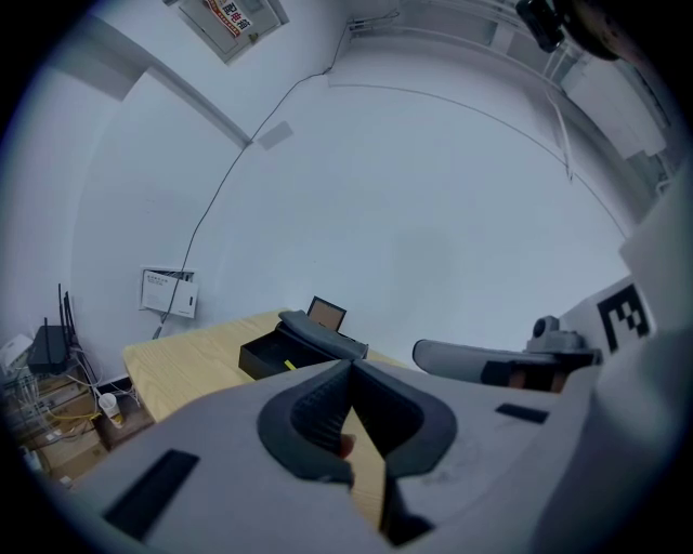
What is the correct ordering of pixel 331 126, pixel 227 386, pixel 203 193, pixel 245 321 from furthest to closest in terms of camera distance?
1. pixel 331 126
2. pixel 203 193
3. pixel 245 321
4. pixel 227 386

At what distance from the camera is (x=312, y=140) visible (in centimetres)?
71.9

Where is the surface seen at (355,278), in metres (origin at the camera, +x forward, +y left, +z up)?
(0.656, -0.034, -0.006)

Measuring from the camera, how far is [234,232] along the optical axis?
792 millimetres

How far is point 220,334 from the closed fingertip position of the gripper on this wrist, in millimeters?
426

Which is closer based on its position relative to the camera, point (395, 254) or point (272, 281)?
point (395, 254)

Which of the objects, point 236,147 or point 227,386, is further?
point 236,147

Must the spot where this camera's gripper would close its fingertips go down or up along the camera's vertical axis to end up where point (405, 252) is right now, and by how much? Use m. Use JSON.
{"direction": "up", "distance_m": 0.150}

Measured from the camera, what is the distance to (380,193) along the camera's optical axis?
0.644 metres

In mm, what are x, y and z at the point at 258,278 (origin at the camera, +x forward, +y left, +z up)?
(750, 439, -8)

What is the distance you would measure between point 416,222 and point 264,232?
70.3cm

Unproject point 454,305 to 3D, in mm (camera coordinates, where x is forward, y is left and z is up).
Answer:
(576, -423, -114)

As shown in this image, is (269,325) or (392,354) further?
(392,354)

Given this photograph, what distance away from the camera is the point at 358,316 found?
65.1 centimetres

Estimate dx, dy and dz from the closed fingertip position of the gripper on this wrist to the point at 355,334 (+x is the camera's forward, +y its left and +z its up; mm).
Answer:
(543, -27, -186)

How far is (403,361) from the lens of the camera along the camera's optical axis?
2.004 feet

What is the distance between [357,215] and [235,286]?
72.5 cm

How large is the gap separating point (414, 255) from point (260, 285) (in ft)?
2.336

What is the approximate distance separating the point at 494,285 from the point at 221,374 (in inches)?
36.02

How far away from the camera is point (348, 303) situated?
26.01 inches

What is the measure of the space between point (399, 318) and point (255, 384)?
617 millimetres

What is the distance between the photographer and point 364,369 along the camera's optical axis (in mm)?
89

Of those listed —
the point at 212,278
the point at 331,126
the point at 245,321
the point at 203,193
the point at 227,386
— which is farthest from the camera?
the point at 212,278

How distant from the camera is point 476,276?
1.831 feet

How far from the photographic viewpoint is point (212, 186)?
2.118ft

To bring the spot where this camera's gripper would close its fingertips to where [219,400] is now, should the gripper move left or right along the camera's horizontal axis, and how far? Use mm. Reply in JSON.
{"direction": "left", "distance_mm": 61}

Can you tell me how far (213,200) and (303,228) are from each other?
565 millimetres
